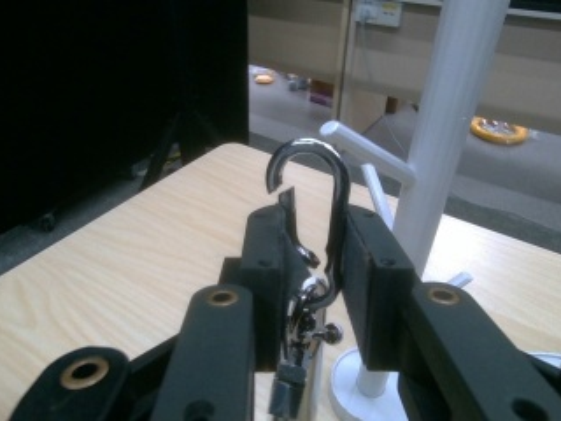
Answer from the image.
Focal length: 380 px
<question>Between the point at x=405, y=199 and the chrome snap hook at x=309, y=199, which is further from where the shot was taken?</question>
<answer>chrome snap hook at x=309, y=199</answer>
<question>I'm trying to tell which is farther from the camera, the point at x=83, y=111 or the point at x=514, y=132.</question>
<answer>point at x=514, y=132</answer>
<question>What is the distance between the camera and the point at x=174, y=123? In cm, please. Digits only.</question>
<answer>143</answer>
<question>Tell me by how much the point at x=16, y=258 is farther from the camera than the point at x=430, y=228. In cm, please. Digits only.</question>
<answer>113</answer>
